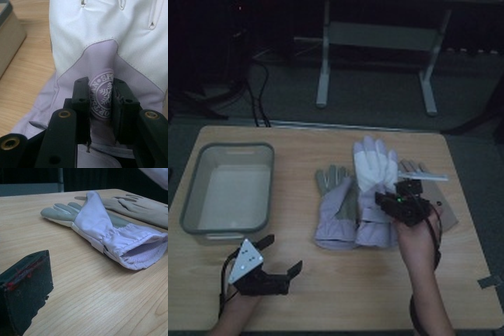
<question>From the camera, how far is the tan glove at (143, 211)?
A) 115.9 cm
B) 38.1 cm
C) 66.5 cm</question>
<answer>B)</answer>
<question>At what distance from the camera does the point at (85, 228) appear?
A) 81.6 cm
B) 24.7 cm
C) 13.5 cm
D) 44.9 cm</question>
<answer>B)</answer>
<question>Along the viewing direction, how far away is the point at (54, 294)?
A) 16.6 cm
B) 11.5 cm
C) 5.5 cm
D) 7.9 cm</question>
<answer>A)</answer>
<question>Which is nearer to us in this shot, the point at (167, 209) or the point at (107, 311)?
A) the point at (107, 311)
B) the point at (167, 209)</question>
<answer>A)</answer>
<question>Tell me the distance between the camera and the point at (44, 269).
A) 36.8 cm
B) 22.3 cm
C) 8.2 cm
D) 13.6 cm</question>
<answer>C)</answer>
<question>What's the camera depth reading for the point at (106, 203)?
A) 7.8 cm
B) 42.8 cm
C) 24.3 cm
D) 13.8 cm</question>
<answer>B)</answer>
